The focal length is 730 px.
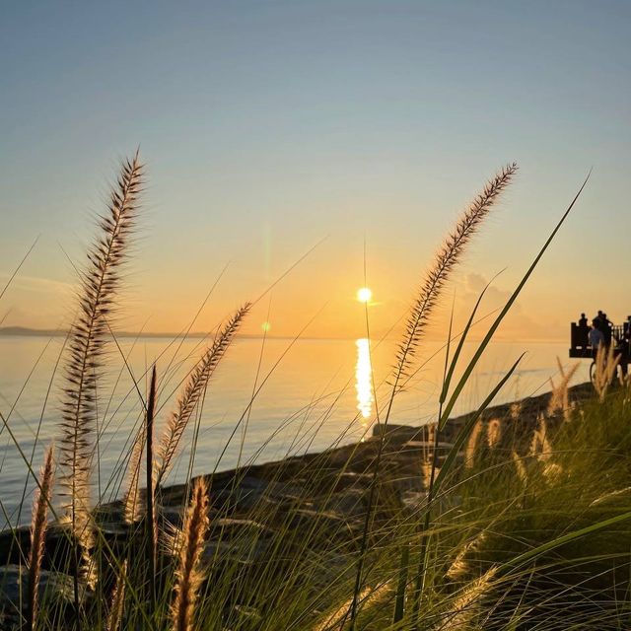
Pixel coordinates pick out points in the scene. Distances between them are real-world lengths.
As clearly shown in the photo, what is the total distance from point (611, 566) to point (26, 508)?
5.92 meters

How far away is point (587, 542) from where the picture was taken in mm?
3521

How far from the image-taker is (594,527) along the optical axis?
4.80ft

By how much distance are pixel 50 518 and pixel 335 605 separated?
2436mm

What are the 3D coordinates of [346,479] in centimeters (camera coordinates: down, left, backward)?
(154, -29, -689)

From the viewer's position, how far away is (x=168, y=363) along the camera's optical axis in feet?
10.2

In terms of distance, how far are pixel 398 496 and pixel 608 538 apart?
241 cm

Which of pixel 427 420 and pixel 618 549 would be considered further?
pixel 427 420

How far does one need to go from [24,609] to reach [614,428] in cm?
475

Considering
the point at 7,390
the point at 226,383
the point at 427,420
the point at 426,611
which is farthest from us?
the point at 226,383

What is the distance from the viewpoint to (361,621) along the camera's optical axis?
90.2 inches

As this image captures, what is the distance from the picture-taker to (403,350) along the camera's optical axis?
2.31m

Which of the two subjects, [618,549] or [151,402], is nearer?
[151,402]

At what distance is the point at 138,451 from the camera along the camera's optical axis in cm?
180

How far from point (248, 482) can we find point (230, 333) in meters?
5.34

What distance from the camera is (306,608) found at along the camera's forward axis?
209cm

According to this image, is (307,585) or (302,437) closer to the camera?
(307,585)

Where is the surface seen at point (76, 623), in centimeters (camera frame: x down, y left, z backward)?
(68, 53, -162)

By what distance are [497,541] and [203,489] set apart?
303 centimetres

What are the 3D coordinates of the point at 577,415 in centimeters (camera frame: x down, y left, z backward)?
(100, -260, -730)

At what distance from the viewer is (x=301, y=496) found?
8.66 ft

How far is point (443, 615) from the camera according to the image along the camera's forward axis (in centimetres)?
193

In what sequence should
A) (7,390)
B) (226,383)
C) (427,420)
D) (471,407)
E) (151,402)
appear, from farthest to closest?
1. (226,383)
2. (7,390)
3. (471,407)
4. (427,420)
5. (151,402)
